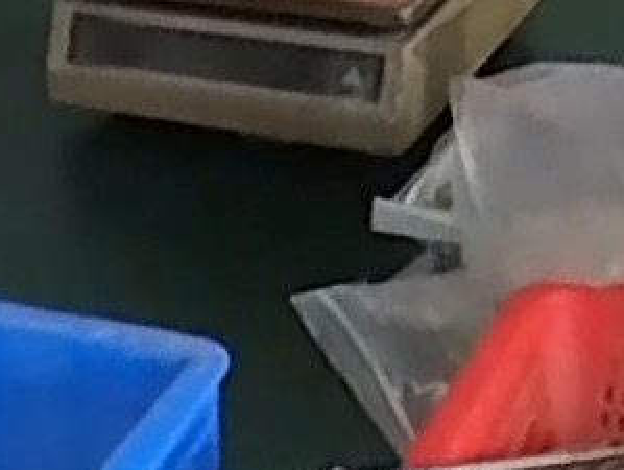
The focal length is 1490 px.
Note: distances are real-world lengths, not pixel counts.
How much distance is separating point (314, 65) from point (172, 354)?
1.276 feet

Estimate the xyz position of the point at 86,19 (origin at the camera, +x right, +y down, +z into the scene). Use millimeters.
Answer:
(-145, -139, 958)

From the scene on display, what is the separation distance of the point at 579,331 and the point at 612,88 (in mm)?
164

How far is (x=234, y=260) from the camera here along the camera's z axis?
3.445 ft

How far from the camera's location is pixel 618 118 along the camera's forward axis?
0.742 meters

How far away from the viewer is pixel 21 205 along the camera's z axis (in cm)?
100.1

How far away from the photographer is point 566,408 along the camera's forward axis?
66.6 centimetres

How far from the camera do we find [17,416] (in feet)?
1.952

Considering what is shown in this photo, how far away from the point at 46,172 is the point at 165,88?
0.358 ft

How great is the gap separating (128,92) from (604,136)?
34.5 centimetres

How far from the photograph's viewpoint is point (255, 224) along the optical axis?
1045 mm

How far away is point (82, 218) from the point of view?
99.7cm

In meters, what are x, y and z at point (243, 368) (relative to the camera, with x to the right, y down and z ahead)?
(-0.049, 0.095, 1.060)

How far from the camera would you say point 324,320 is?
26.06 inches

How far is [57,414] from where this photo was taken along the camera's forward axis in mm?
584

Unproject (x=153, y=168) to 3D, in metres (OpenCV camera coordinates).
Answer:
(-0.111, -0.047, 1.040)
